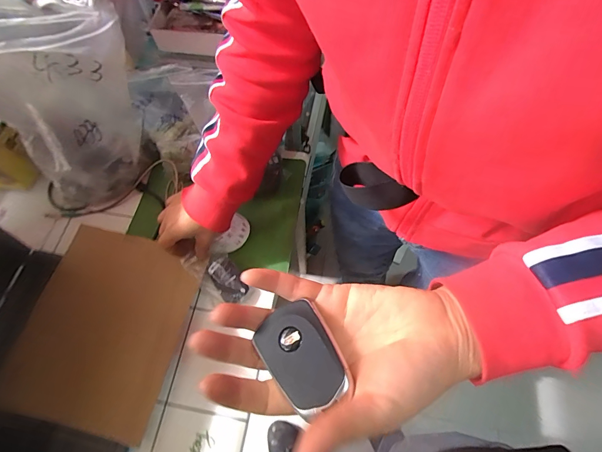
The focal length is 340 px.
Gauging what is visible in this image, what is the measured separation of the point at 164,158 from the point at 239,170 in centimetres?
19.0

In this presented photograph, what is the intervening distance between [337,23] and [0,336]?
20.07 inches

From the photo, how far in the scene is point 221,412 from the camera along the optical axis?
0.413 meters

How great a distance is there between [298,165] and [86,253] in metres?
0.333

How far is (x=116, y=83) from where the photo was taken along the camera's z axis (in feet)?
1.367

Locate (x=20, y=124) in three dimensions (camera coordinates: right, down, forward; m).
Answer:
(-0.347, -0.125, 0.425)

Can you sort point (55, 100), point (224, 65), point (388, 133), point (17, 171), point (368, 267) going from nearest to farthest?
point (388, 133) < point (224, 65) < point (55, 100) < point (17, 171) < point (368, 267)

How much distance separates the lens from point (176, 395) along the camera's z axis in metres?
0.427

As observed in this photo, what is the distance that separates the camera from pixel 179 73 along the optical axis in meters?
0.436

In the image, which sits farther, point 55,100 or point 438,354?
point 55,100

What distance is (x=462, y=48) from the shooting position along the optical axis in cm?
15.0

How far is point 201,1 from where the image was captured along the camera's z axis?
16.86 inches

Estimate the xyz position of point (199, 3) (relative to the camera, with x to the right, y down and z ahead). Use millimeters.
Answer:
(-128, -279, 431)

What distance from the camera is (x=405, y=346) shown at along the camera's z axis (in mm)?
181

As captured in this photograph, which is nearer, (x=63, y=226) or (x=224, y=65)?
(x=224, y=65)

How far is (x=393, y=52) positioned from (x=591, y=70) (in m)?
0.080

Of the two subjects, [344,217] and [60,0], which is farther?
[344,217]

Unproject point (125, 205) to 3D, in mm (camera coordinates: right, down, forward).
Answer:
(-277, -33, 542)

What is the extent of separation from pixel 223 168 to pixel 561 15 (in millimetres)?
312

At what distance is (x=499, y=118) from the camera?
0.159 meters

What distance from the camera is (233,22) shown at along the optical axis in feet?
1.067

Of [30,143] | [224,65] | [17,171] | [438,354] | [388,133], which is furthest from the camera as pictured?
[17,171]

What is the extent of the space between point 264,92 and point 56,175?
0.335 metres
